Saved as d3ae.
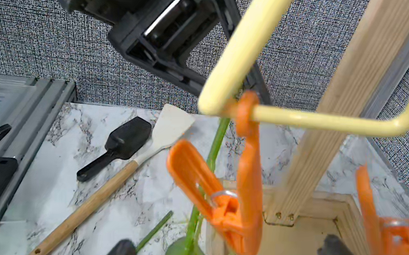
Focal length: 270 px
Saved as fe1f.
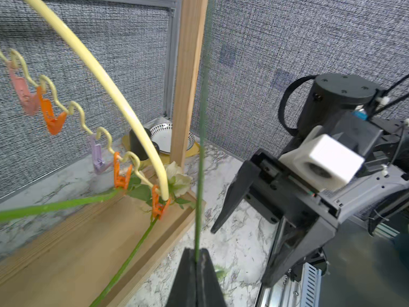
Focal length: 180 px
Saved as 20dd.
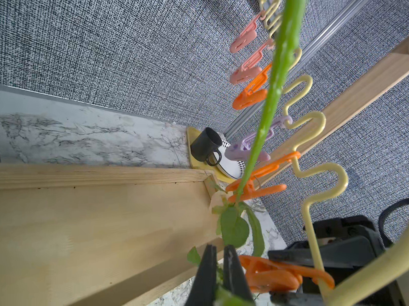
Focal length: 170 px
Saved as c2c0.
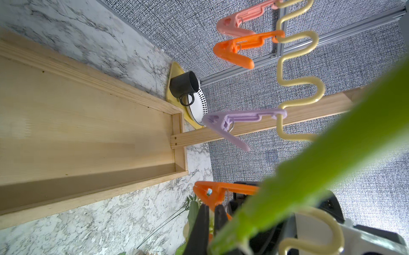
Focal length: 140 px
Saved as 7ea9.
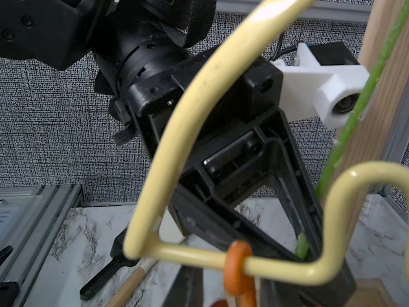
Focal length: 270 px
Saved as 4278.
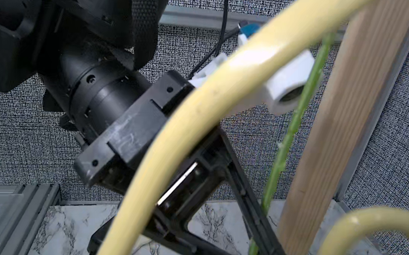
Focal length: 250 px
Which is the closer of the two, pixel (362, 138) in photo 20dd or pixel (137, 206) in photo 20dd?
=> Pixel (362, 138) in photo 20dd and pixel (137, 206) in photo 20dd differ in depth, and the closer of them is pixel (137, 206) in photo 20dd.
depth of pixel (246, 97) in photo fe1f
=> The camera sees pixel (246, 97) in photo fe1f at a depth of 76.5 centimeters.
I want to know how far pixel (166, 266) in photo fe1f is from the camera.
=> Pixel (166, 266) in photo fe1f is at a depth of 45.6 centimeters.
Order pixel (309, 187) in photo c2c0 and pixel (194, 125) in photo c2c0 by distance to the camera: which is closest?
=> Between pixel (309, 187) in photo c2c0 and pixel (194, 125) in photo c2c0, the one more in the foreground is pixel (309, 187) in photo c2c0.
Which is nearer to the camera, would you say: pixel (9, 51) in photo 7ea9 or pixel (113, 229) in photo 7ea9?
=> In the comparison between pixel (9, 51) in photo 7ea9 and pixel (113, 229) in photo 7ea9, the closer to the camera is pixel (9, 51) in photo 7ea9.
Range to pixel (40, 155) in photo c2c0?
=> From the lens, pixel (40, 155) in photo c2c0 is about 22.9 centimeters away.
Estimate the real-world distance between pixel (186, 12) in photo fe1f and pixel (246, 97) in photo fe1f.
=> The Euclidean distance from pixel (186, 12) in photo fe1f to pixel (246, 97) in photo fe1f measures 48.9 centimeters.
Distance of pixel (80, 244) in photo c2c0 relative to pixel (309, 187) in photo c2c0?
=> Going straight from pixel (309, 187) in photo c2c0 to pixel (80, 244) in photo c2c0 covers 38.6 centimeters.
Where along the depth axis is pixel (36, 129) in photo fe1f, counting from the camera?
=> The distance between the lens and pixel (36, 129) in photo fe1f is 50.6 centimeters.
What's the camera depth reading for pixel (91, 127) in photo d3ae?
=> Relative to the camera, pixel (91, 127) in photo d3ae sits at a depth of 55.1 centimeters.
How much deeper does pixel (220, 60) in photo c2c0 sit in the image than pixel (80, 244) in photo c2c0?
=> The distance from the camera to pixel (220, 60) in photo c2c0 exceeds that to pixel (80, 244) in photo c2c0 by 51.2 centimeters.
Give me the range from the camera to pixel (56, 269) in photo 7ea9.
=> The camera depth at pixel (56, 269) in photo 7ea9 is 49.7 centimeters.
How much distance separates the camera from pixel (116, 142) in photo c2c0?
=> Pixel (116, 142) in photo c2c0 lies at roughly 34.6 centimeters from the camera.
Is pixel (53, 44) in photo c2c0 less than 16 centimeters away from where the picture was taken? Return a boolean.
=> False
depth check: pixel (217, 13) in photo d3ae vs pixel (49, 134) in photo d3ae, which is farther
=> As for pixel (217, 13) in photo d3ae and pixel (49, 134) in photo d3ae, the farther away is pixel (49, 134) in photo d3ae.
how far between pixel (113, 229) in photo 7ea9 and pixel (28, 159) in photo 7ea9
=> Pixel (113, 229) in photo 7ea9 and pixel (28, 159) in photo 7ea9 are 24.3 centimeters apart.
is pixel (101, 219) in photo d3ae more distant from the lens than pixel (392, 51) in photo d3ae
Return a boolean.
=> True
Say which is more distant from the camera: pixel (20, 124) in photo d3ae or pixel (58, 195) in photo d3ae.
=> Of pixel (20, 124) in photo d3ae and pixel (58, 195) in photo d3ae, the more distant from the viewpoint is pixel (20, 124) in photo d3ae.
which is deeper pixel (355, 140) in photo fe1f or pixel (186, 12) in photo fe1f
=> Between pixel (355, 140) in photo fe1f and pixel (186, 12) in photo fe1f, the object deeper in the scene is pixel (186, 12) in photo fe1f.
